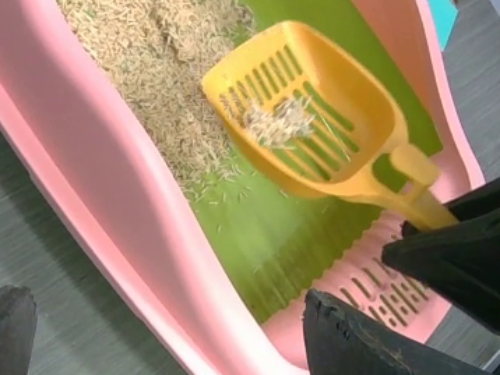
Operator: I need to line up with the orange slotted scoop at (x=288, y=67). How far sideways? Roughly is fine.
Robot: Right by 3 in.
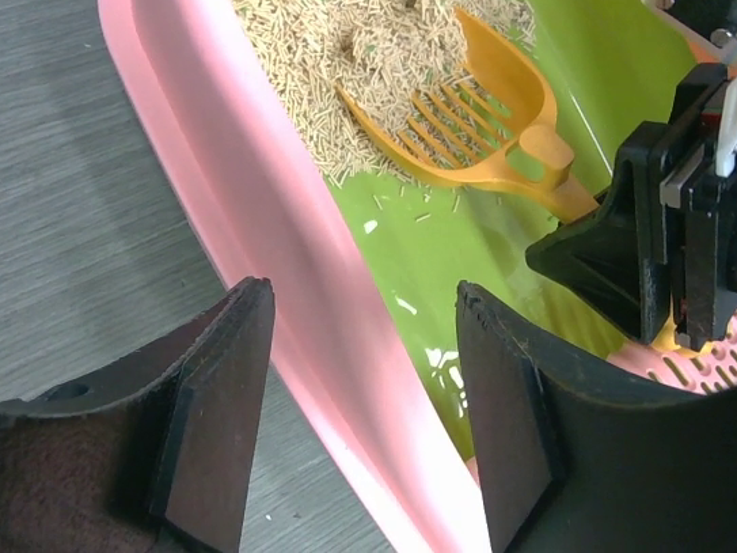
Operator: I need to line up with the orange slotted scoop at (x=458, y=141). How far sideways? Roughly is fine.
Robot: Right by 2 in.
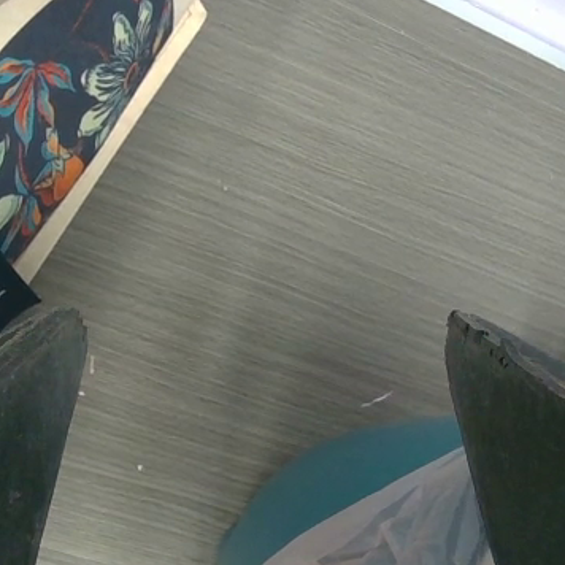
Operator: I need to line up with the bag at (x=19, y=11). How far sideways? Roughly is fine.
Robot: Left by 4 in.
